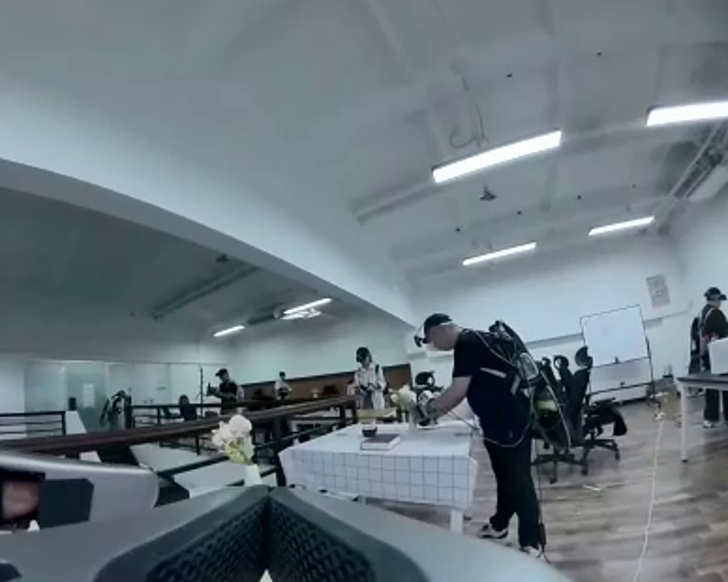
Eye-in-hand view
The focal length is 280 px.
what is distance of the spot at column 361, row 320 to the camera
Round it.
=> Approximately 240in
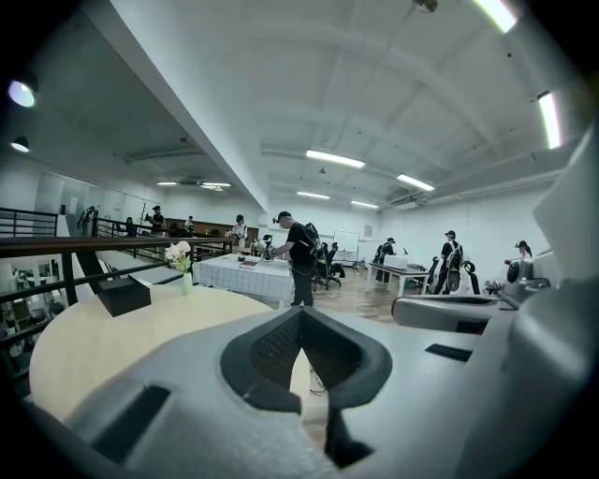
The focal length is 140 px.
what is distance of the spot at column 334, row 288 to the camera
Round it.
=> Approximately 132in
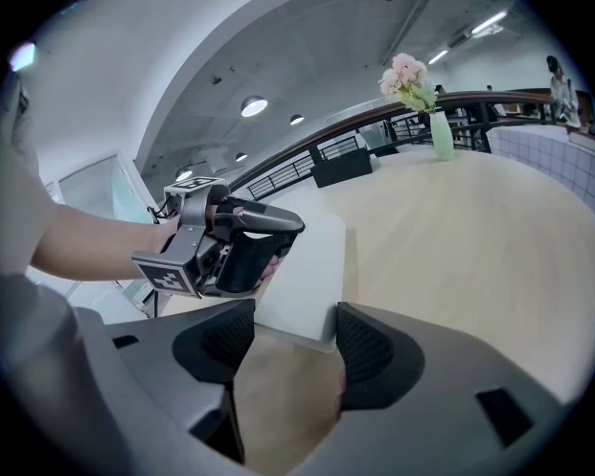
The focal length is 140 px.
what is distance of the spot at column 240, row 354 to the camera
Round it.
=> Approximately 3in
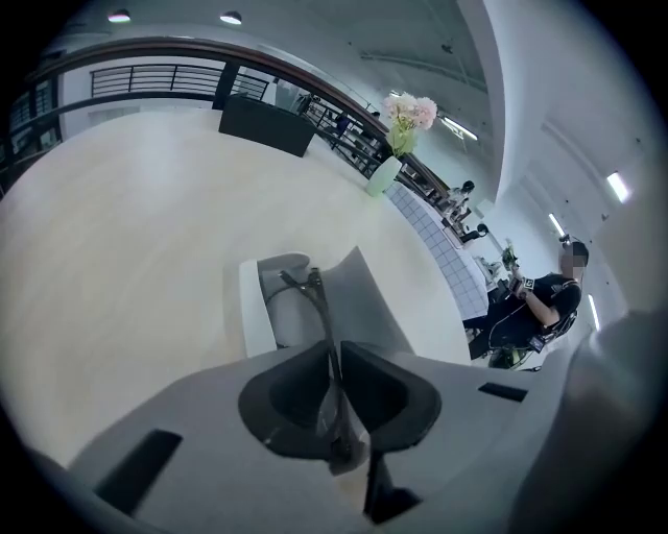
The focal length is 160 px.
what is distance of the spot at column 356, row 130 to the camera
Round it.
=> Approximately 123in
